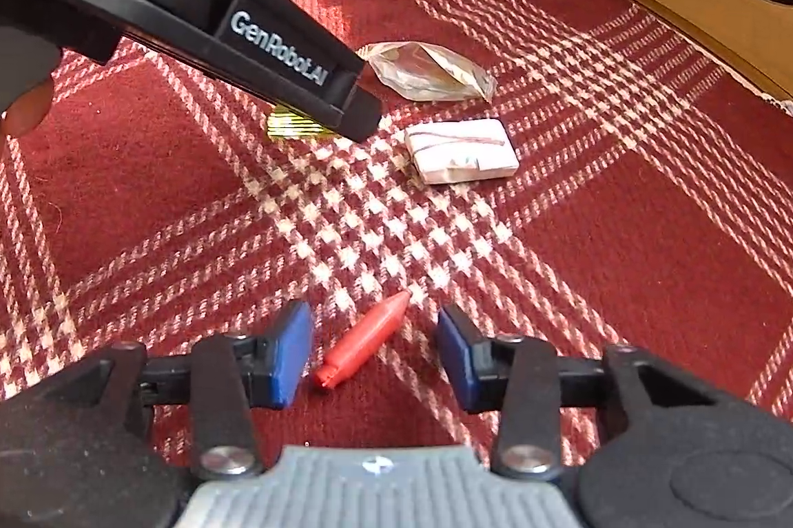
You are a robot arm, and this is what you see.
### Please, the length of the small white packet near 467,149?
1.7 in

### Give me the range from the camera to the red plaid blanket near 670,214.
8.2 in

### How much distance separates the camera from the small white packet near 467,149?
8.3 in

